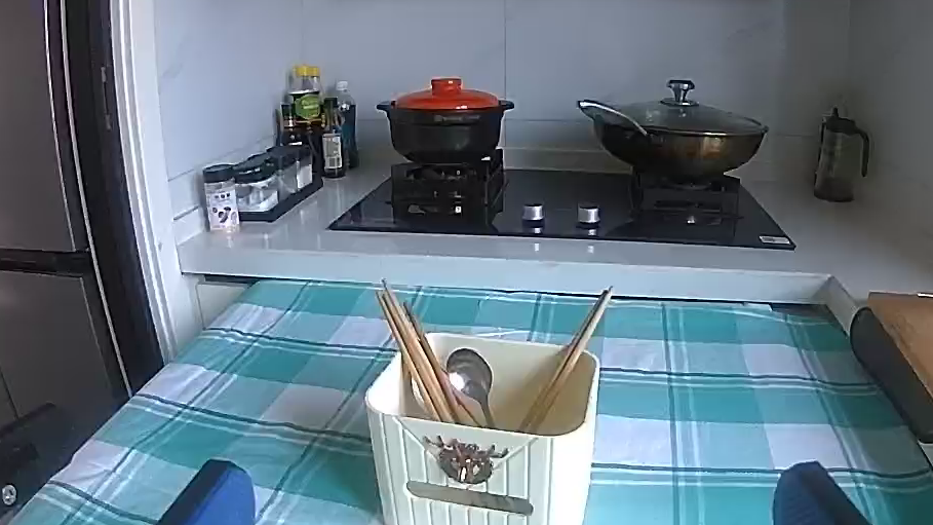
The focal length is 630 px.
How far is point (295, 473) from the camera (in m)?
0.541
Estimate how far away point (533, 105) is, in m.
1.366
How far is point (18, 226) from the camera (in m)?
0.923
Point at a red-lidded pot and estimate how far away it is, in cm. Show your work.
Pixel: (445, 124)
Edge pixels: (389, 124), (502, 116)
Span in the image = sqrt((502 - 389)**2 + (124 - 116)**2) = 113 px
Physical span ~ 20.4 cm
Distance from the camera = focal length * physical span / span in the image = 630 * 20.4 / 113 = 113.7 cm
